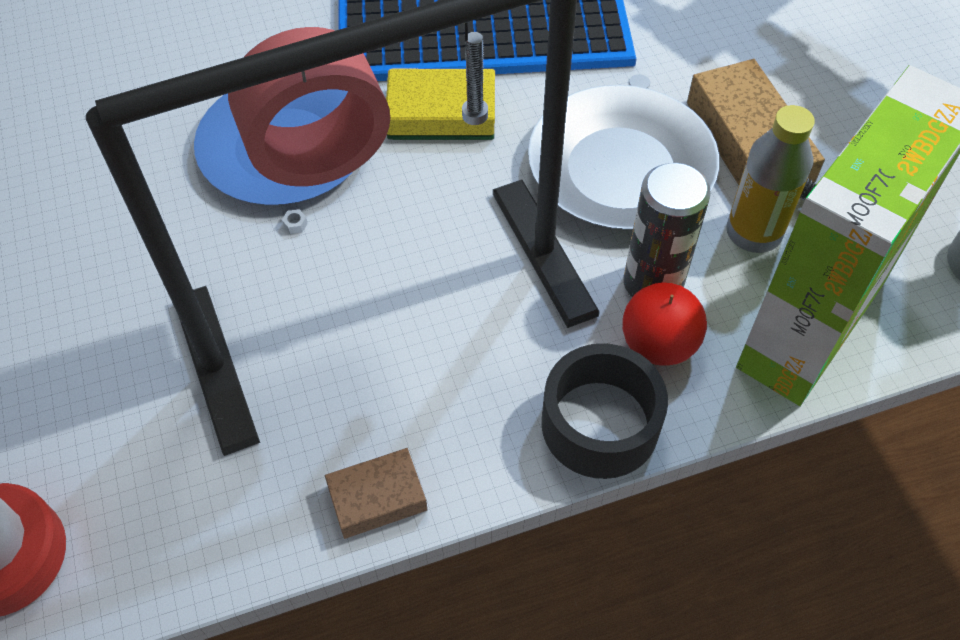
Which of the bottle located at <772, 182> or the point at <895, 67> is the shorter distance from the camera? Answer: bottle located at <772, 182>
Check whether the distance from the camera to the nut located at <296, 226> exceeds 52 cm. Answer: Yes.
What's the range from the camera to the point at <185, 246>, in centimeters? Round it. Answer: 92
